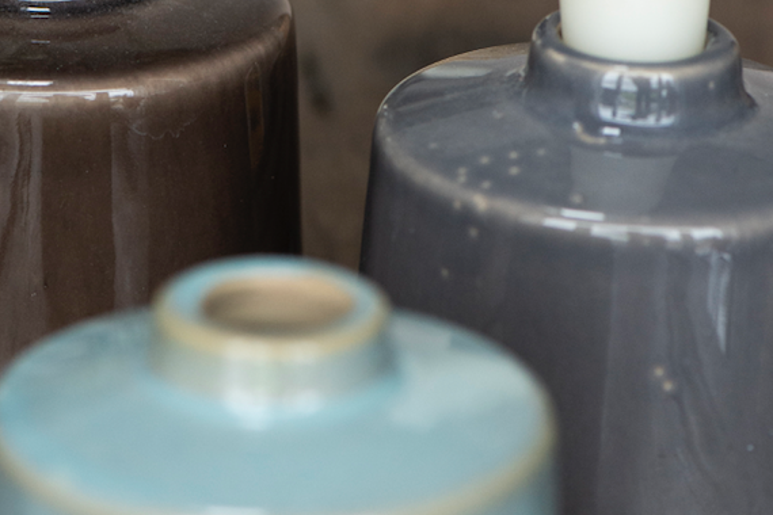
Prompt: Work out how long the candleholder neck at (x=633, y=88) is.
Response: 3.0 cm

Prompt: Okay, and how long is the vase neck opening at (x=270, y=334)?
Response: 2.6 cm

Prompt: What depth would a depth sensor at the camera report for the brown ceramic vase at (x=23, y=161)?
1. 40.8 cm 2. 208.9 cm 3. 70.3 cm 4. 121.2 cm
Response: 1. 40.8 cm

